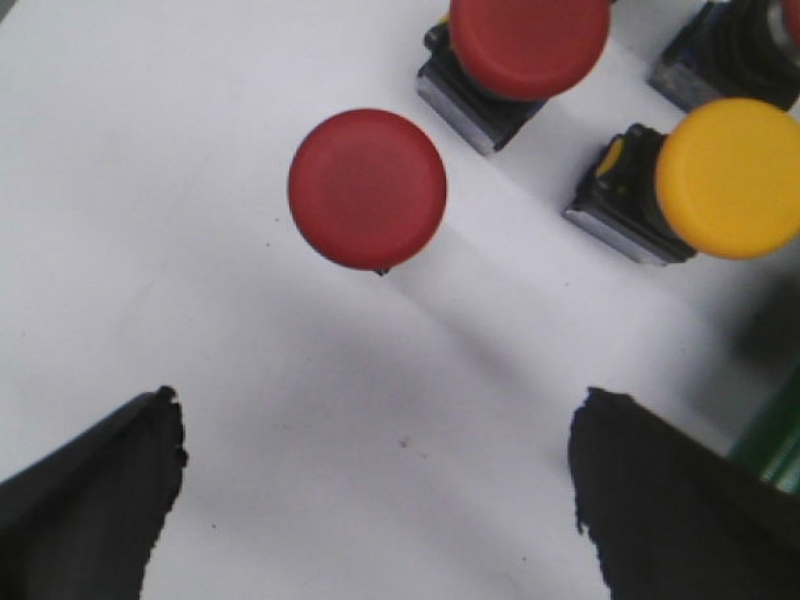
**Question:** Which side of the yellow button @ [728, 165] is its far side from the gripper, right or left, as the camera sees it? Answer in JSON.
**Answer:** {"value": "right"}

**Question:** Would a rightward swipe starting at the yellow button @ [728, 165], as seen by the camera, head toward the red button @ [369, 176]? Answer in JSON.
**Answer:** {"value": "no"}

